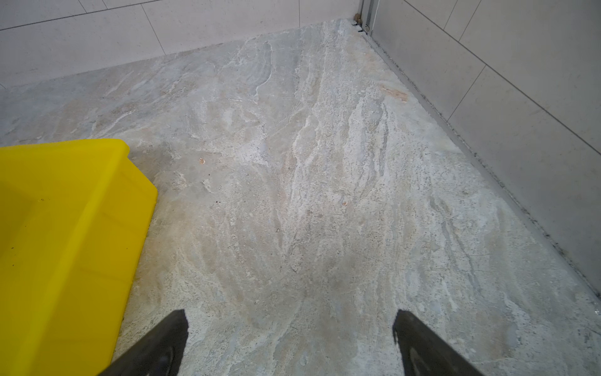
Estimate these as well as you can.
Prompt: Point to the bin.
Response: (65, 211)

